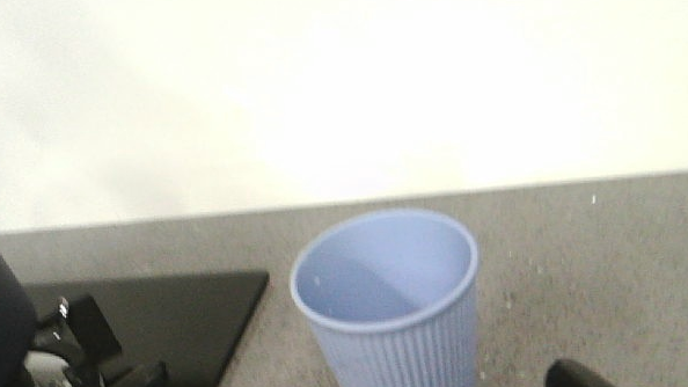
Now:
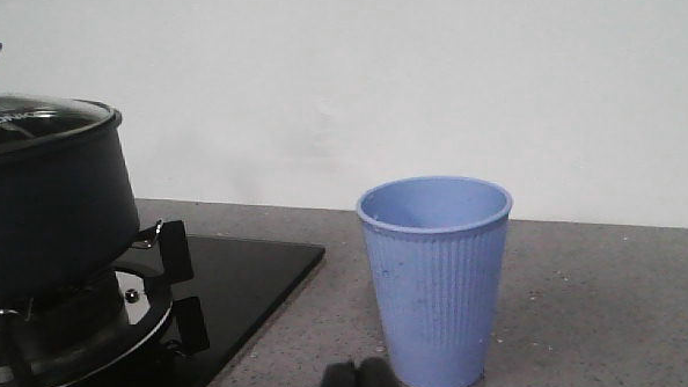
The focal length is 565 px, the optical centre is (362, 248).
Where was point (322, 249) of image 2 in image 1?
[265, 274]
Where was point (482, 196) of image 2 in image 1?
[442, 243]
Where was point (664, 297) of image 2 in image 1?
[649, 278]
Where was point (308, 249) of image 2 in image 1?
[249, 278]
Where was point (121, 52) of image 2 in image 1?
out of view
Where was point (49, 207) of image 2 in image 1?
out of view
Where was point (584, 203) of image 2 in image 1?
[543, 164]
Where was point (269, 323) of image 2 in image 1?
out of view
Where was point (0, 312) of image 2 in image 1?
out of view
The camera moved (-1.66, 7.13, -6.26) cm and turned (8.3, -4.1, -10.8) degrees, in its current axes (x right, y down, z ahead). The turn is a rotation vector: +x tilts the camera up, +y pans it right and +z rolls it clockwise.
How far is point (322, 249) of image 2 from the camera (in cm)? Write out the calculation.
In image 1: (265, 274)
Lens distortion: small
Without the rotation = (265, 274) rotated by (-8.3, 4.1, 10.8) degrees = (294, 341)
Disparity in y = 341 − 249 = 92 px
Pixels from centre = 341 − 248 = 93 px
Depth = (focal length × move down − pixels from centre × move ahead) ÷ disparity = (565 × 7.13 − 93 × (-6.26)) ÷ 92 = (4028.45 − (-582.18)) ÷ 92 = 4610.63 ÷ 92 = 50.1 cm
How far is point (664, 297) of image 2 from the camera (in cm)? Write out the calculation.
In image 1: (649, 278)
Lens distortion: small
Without the rotation = (649, 278) rotated by (-8.3, 4.1, 10.8) degrees = (691, 425)
Disparity in y = 425 − 297 = 128 px
Pixels from centre = 425 − 248 = 177 px
Depth = (focal length × move down − pixels from centre × move ahead) ÷ disparity = (565 × 7.13 − 177 × (-6.26)) ÷ 128 = (4028.45 − (-1108.02)) ÷ 128 = 5136.47 ÷ 128 = 40.1 cm
